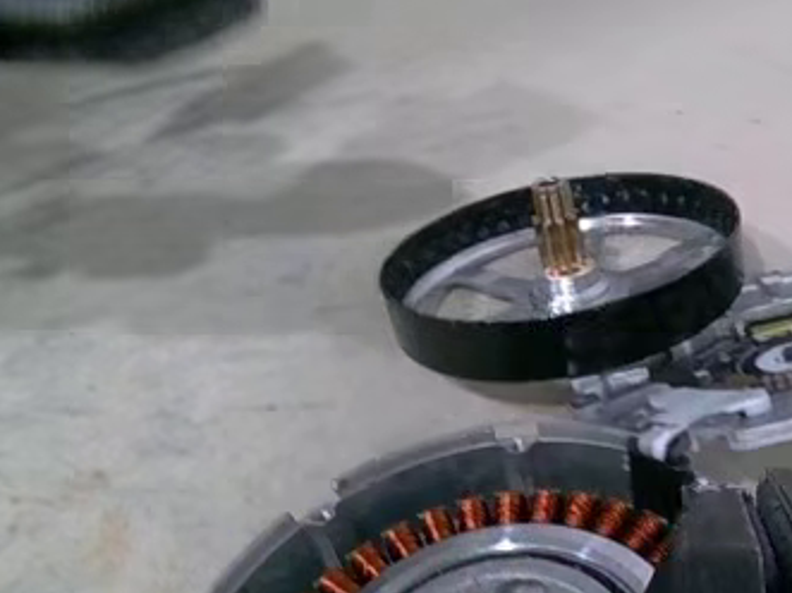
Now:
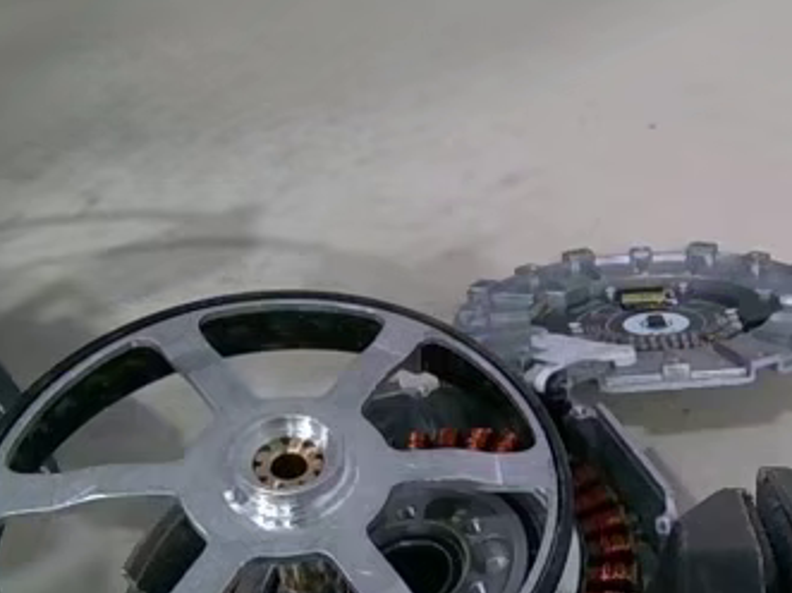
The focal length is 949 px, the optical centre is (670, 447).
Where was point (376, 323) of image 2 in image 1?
moved
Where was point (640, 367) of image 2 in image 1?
[774, 412]
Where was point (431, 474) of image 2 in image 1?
moved
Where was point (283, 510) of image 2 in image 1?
moved
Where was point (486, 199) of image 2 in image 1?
hidden
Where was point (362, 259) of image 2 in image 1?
hidden
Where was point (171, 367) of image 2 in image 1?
moved
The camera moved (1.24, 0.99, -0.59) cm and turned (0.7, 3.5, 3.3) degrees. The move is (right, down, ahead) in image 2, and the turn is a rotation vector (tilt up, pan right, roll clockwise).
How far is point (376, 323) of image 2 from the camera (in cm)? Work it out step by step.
In image 1: it moved, so can't triangulate
Estimated depth ~ 13.0 cm
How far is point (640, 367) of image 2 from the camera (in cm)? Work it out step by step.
In image 1: (774, 412)
Lens distortion: small
With the camera's turn undone = (774, 412) rotated by (-0.7, -3.5, -3.3) degrees = (714, 420)
Parallax in x = 714 - 640 = 74 px
Pixels from centre = 714 - 670 = 44 px
Depth = (focal length * move right - pixels from centre * move ahead) / parallax = (949 * 1.24 - 44 * (-0.59)) / 74 = (1176.76 - (-25.96)) / 74 = 1202.72 / 74 = 16.3 cm
